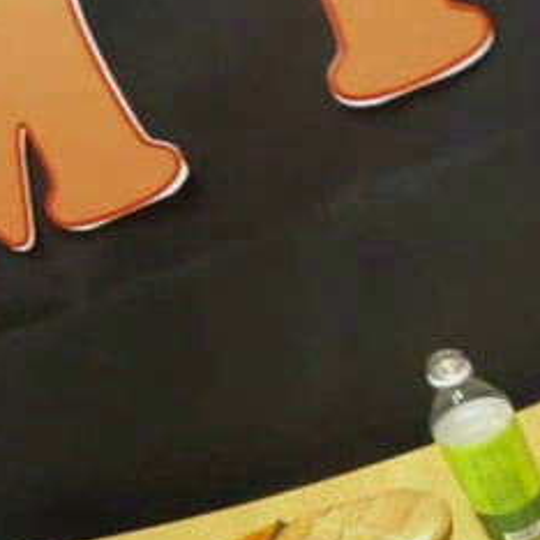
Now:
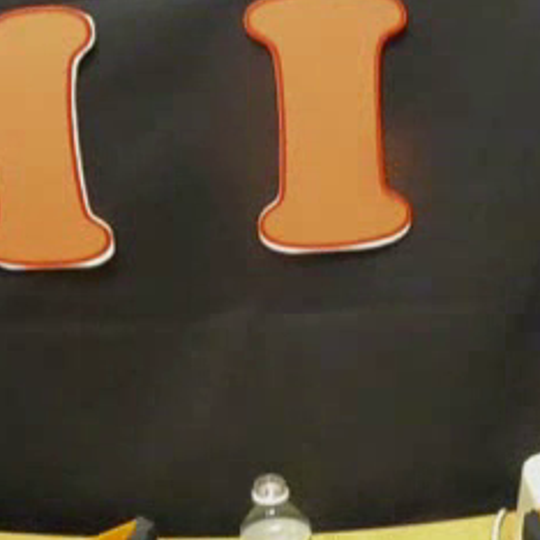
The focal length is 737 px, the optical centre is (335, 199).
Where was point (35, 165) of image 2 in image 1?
[72, 110]
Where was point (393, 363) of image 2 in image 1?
[536, 198]
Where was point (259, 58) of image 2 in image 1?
out of view
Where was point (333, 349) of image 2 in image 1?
[467, 202]
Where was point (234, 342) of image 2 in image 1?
[358, 227]
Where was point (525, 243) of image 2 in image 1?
out of view
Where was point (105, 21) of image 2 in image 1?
out of view
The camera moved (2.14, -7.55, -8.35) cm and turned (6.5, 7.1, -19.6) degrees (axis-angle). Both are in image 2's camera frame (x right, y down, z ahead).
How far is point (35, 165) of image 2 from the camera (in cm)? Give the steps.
Same point in image 1: (72, 110)
Lens distortion: too large to triangulate
Depth ≈ 72.0 cm
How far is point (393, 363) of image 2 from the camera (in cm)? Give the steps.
Same point in image 1: (536, 198)
Lens distortion: too large to triangulate
Depth ≈ 78.6 cm
